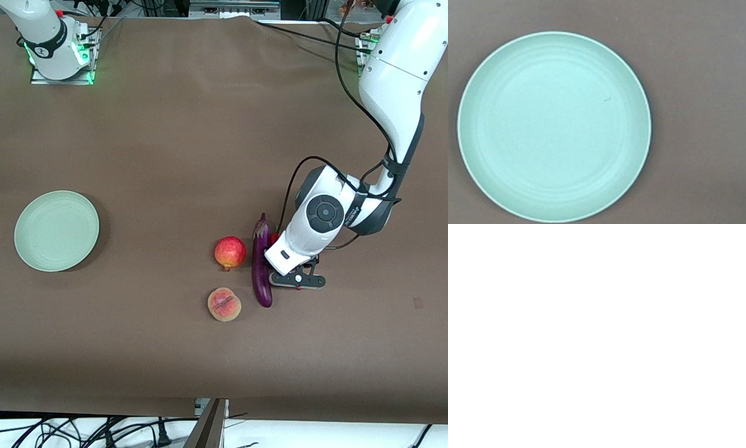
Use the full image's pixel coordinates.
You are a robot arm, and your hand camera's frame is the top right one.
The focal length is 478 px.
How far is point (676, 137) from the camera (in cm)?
58.1
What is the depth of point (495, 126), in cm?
57.4
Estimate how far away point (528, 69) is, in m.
0.568
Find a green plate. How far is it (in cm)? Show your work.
Location: (554, 126)
Opposite edges: (457, 128), (651, 128)
Size in the image = 651 - 457 = 194 px
Physical size ≈ 23.0 cm
Depth = focal length * physical size / size in the image = 478 * 23.0 / 194 = 56.7 cm
